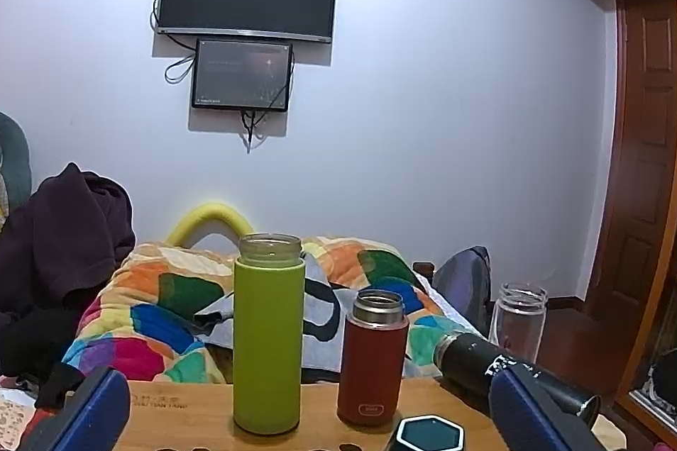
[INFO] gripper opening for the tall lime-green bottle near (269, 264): 6 centimeters
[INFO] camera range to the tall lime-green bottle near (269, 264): 35 centimeters
